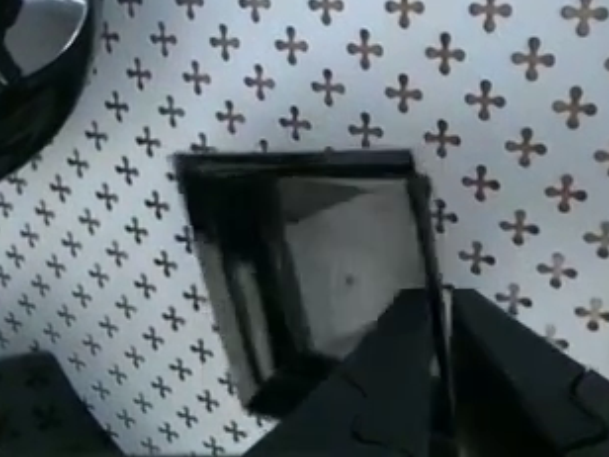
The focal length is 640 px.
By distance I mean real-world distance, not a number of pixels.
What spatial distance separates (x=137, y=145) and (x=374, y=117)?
0.063m

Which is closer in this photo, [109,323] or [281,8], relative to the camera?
[281,8]

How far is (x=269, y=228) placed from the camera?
14.5cm

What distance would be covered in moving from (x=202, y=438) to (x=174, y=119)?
92 mm

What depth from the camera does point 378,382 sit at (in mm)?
72

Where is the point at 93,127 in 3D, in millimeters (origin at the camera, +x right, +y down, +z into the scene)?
(-51, -25, 165)

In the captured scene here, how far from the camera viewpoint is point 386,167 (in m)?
0.128

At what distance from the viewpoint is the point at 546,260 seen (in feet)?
0.392

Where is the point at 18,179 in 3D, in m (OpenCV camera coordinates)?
(-0.077, -0.014, 0.187)

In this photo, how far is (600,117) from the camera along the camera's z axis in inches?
4.16

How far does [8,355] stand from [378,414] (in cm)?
18.6

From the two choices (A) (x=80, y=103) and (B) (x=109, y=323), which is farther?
(B) (x=109, y=323)

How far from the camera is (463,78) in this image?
0.115 metres

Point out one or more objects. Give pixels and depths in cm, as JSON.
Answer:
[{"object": "square black plate", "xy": [305, 268], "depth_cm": 14.4}]

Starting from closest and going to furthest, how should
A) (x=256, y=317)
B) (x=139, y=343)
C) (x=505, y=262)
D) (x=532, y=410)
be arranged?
(x=532, y=410) < (x=505, y=262) < (x=256, y=317) < (x=139, y=343)

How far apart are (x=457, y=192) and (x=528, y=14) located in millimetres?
36

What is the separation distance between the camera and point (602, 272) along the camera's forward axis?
11.5cm

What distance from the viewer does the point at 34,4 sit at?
0.439 ft
